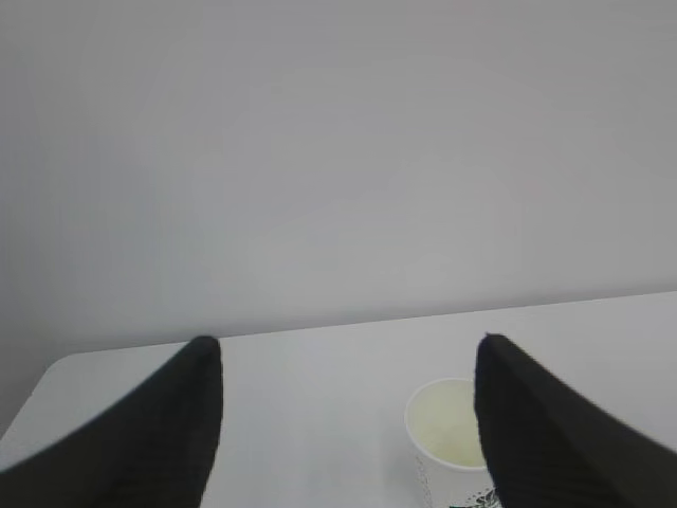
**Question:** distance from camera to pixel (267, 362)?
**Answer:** Looks like 64.1 centimetres.

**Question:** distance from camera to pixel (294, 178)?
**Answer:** Looks like 59.9 centimetres.

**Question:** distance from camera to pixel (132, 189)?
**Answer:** Looks like 59.6 centimetres.

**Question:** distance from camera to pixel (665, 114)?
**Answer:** Looks like 58.5 centimetres.

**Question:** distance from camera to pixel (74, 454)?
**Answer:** Looks like 7.3 centimetres.

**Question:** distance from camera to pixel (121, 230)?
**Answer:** Looks like 62.1 centimetres.

